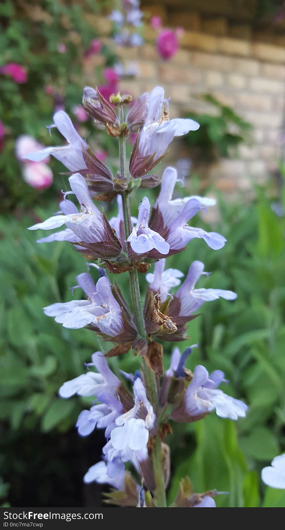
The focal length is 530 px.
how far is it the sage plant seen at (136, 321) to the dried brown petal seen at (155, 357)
14 mm
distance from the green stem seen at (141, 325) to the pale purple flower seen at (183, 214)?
39 mm
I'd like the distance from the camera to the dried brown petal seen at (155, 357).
168 mm
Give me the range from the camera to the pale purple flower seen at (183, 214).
174 mm
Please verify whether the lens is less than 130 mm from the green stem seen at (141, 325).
no
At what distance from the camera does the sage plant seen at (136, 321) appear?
174 mm
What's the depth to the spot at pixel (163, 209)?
186 mm
